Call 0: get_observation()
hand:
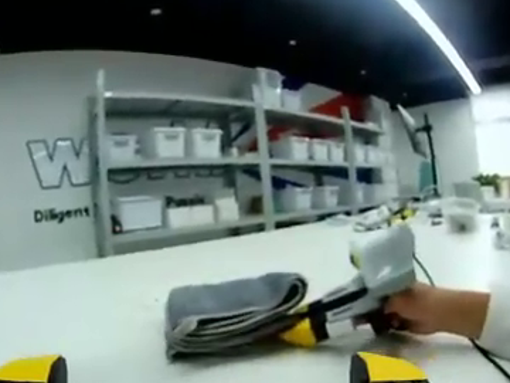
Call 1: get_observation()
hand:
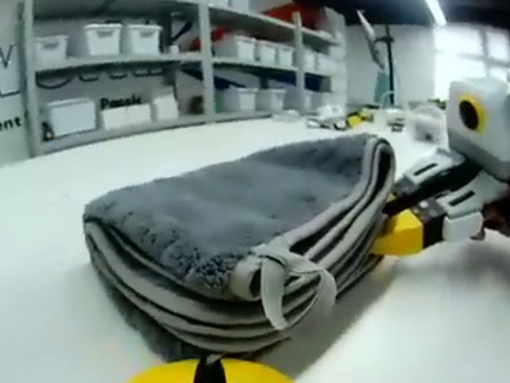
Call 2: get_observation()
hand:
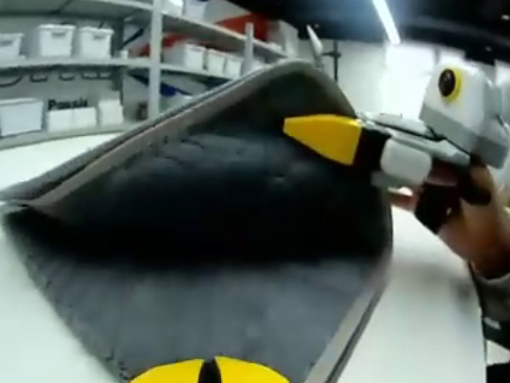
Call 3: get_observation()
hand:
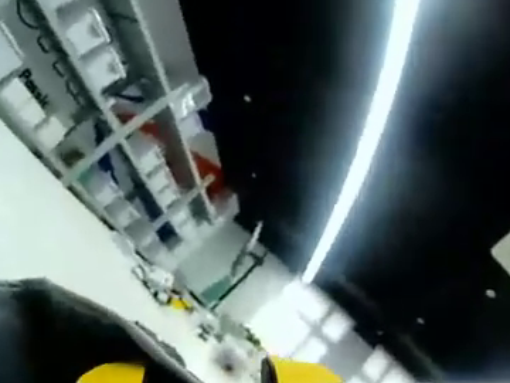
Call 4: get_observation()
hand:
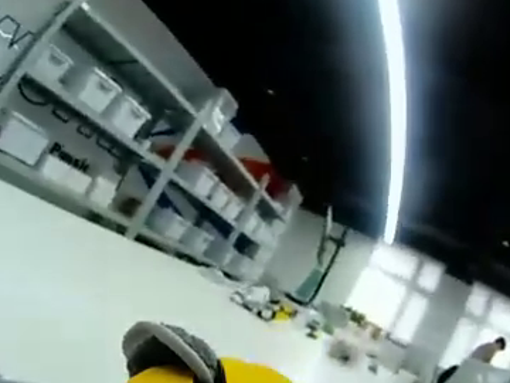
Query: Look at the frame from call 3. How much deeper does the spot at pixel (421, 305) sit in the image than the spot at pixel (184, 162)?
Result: about 67 cm
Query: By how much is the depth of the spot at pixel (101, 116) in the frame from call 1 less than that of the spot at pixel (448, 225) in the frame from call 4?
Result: 233 cm
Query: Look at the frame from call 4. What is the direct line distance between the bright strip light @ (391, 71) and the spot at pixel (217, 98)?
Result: about 160 cm
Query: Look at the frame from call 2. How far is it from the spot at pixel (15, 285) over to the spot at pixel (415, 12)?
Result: about 584 cm
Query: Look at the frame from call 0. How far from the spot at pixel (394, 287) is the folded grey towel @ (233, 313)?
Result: about 20 cm
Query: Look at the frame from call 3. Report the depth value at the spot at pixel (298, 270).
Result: about 615 cm
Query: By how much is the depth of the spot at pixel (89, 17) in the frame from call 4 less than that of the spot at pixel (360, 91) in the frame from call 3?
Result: 110 cm
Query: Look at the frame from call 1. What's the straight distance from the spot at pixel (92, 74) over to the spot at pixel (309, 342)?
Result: about 282 cm
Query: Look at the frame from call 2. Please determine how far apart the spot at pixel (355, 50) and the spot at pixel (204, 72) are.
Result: about 375 cm
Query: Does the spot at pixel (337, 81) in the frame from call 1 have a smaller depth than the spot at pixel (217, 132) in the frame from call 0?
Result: no
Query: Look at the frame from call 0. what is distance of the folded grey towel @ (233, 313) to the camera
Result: about 34 cm
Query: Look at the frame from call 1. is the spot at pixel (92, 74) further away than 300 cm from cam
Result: no
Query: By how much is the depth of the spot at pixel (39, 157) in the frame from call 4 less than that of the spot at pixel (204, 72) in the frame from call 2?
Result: 135 cm
